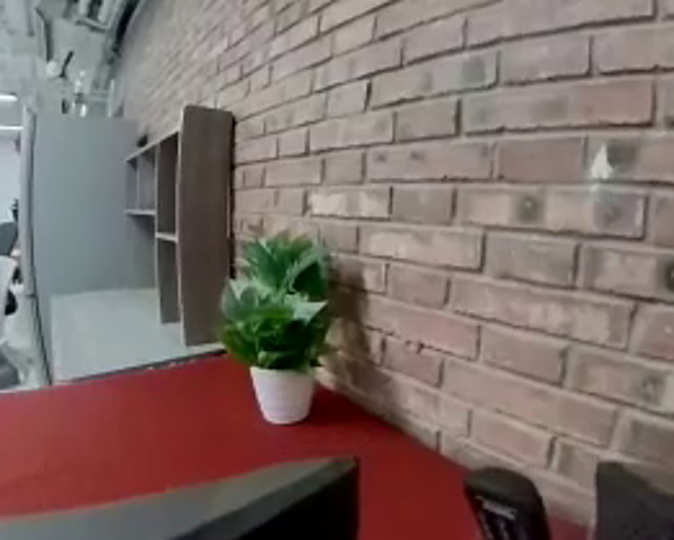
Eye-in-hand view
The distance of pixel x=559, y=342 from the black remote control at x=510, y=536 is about 0.25 metres.
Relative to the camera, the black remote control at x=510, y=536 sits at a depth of 0.19 metres.
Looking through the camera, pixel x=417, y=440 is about 0.57 metres away.
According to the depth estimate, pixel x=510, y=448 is 0.44 metres from the camera.
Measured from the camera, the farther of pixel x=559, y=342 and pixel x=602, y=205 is pixel x=559, y=342.
